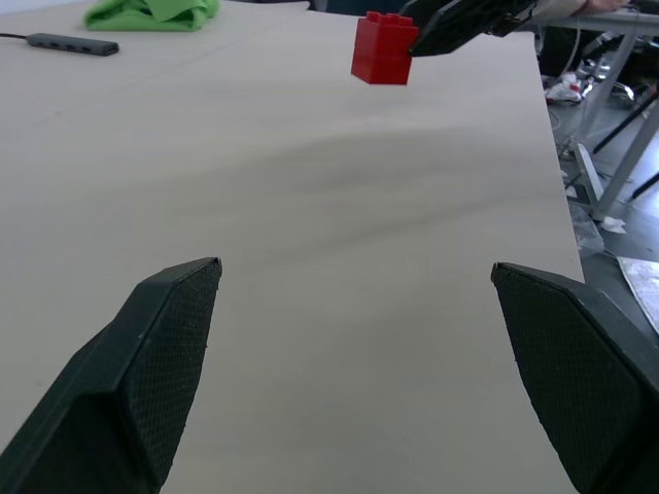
1. Give the depth of pixel (x=435, y=42) relative to the camera. Reply in plain English.
Looks like 240 mm.
2. Give the depth of pixel (x=2, y=435) relative to the camera. Reply in plain English.
Looks like 125 mm.
3. Give the depth of pixel (x=159, y=418) relative to the camera. Reply in plain English.
Looks like 66 mm.
4. Give the depth of pixel (x=163, y=453) relative to the camera. Reply in plain English.
Looks like 67 mm.
5. Give the depth of pixel (x=59, y=110) relative to the camera. Reply in plain English.
Looks like 364 mm.
6. Give the depth of pixel (x=148, y=438) relative to the camera. Reply in plain English.
Looks like 62 mm.
7. Please tell me the depth of pixel (x=412, y=26) as seen from the camera. Reply in plain English.
It's about 259 mm away.
8. Please give distance of pixel (x=2, y=435) from pixel (x=412, y=26). Reply in plain English.
Roughly 288 mm in a straight line.
